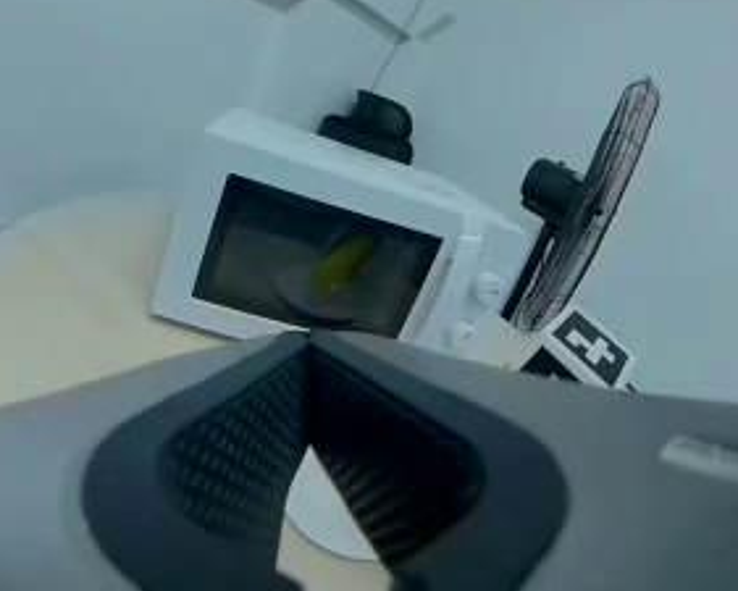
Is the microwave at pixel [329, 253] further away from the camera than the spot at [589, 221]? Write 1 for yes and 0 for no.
0
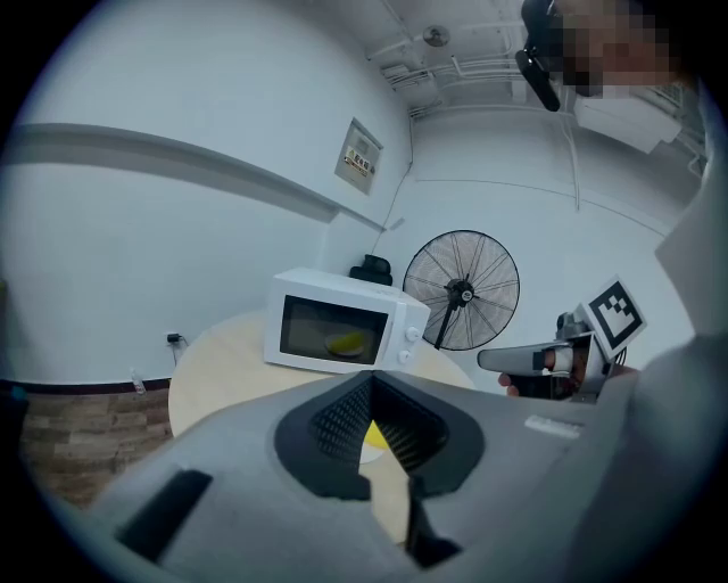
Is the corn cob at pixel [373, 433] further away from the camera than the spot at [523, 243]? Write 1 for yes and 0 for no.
0
